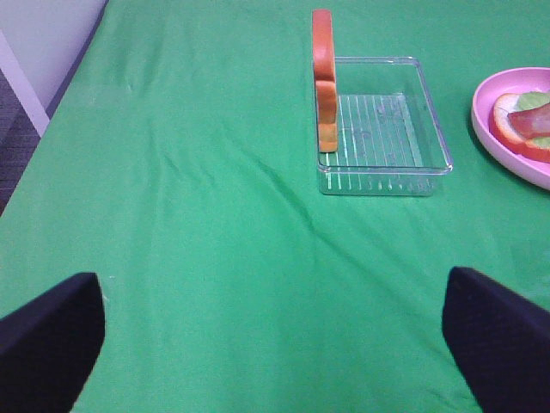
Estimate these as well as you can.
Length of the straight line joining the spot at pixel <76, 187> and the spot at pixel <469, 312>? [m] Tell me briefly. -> Approximately 0.44 m.
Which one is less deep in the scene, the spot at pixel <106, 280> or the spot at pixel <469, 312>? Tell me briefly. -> The spot at pixel <469, 312>, I think.
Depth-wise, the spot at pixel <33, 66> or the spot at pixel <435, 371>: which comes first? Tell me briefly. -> Should be the spot at pixel <435, 371>.
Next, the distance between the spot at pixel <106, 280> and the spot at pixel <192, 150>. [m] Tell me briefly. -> Approximately 0.18 m.
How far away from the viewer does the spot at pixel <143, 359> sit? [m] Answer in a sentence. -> I'd estimate 0.35 m.
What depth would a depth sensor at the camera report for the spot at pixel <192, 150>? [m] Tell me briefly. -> Estimated at 0.50 m.
